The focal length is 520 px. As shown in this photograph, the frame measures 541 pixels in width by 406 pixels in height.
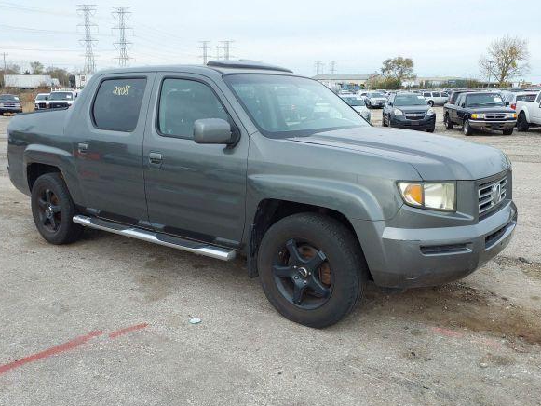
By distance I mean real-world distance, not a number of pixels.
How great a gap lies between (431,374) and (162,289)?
2328mm

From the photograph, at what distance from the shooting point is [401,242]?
3.19 metres

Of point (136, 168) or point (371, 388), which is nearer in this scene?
point (371, 388)

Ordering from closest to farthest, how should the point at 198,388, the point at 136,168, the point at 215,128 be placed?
the point at 198,388 < the point at 215,128 < the point at 136,168

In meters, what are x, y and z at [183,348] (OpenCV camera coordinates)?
(-0.57, 0.96, 3.42)

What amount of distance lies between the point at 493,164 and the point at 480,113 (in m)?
16.5

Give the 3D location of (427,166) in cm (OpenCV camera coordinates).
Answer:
(98, -23, 327)

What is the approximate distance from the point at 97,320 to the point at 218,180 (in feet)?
4.51

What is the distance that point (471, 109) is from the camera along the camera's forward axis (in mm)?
19136

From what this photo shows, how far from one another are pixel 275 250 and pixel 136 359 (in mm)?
1188

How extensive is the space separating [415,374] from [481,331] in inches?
32.2

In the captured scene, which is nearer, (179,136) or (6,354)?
(6,354)

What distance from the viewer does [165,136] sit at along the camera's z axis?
4.31 meters

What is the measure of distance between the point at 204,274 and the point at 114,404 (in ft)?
6.76

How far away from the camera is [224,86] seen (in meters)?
4.05

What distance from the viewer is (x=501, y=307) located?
4054 mm

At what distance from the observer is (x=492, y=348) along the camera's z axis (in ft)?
11.2

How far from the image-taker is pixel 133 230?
466cm

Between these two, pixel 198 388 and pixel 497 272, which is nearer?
pixel 198 388

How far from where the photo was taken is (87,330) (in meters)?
3.67

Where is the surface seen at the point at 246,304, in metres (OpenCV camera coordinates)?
(-0.19, 0.81, 4.13)

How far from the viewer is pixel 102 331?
12.0 ft

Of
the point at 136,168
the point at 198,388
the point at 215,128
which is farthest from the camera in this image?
the point at 136,168
